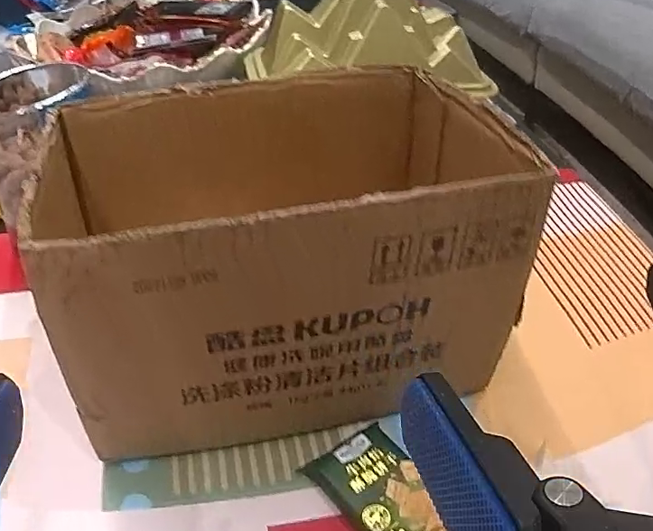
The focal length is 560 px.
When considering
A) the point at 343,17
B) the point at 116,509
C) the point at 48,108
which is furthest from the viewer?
the point at 343,17

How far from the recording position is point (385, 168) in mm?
375

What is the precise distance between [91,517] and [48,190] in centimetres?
17.1

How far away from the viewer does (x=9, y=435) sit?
97mm

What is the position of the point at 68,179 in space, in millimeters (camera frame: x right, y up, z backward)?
(-145, 49, -288)

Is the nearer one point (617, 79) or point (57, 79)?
point (57, 79)

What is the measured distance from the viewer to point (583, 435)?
305 mm

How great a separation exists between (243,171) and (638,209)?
1.17 meters

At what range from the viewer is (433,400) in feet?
0.35

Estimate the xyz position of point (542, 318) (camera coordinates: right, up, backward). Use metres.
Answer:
(0.157, -0.039, -0.380)

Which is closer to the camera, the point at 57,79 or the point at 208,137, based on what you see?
the point at 208,137

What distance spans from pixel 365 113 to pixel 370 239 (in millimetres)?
152

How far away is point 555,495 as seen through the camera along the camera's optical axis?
0.08m

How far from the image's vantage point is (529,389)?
1.089 ft

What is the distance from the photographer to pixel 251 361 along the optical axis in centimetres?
24.5

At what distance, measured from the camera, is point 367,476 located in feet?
0.90

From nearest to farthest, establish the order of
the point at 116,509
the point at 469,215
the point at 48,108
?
the point at 469,215
the point at 116,509
the point at 48,108

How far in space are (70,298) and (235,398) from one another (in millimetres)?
98

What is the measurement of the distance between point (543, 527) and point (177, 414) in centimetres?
21.0

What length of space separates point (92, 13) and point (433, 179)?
0.49 metres

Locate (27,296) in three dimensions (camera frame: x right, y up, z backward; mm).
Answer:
(-221, -26, -372)

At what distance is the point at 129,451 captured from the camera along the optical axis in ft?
0.88

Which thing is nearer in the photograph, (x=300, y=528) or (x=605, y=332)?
(x=300, y=528)
